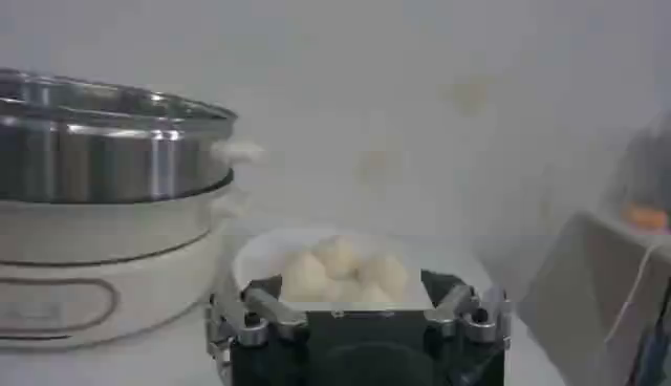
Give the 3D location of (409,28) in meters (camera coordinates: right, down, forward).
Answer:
(0.125, -0.307, 0.620)

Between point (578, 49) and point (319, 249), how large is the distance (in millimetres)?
569

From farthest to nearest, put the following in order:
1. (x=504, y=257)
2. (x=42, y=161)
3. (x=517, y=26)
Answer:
1. (x=504, y=257)
2. (x=517, y=26)
3. (x=42, y=161)

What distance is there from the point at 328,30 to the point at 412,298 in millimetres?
490

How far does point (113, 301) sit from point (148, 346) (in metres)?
0.064

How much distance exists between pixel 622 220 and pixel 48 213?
815 mm

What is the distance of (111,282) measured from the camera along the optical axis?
0.981 feet

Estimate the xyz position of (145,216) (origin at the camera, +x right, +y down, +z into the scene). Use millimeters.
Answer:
(-170, 15, 301)

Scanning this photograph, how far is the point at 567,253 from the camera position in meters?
0.715

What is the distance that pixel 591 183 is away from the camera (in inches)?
26.31

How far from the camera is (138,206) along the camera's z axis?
0.963 feet

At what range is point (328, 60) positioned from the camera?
25.66 inches

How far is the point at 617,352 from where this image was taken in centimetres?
61.2

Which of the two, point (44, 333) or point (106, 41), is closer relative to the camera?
point (44, 333)

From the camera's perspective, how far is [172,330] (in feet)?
1.196

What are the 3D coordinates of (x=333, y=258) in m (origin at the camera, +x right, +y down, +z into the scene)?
(-0.009, 0.094, 0.558)

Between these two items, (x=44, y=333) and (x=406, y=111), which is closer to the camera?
(x=44, y=333)

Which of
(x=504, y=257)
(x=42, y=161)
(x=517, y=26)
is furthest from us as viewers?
(x=504, y=257)

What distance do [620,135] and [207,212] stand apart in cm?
72.7

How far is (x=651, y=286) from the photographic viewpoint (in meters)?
0.518

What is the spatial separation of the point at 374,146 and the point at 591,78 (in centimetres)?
40.4

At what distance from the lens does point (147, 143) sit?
0.288 meters

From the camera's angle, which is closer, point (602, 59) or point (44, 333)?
point (44, 333)
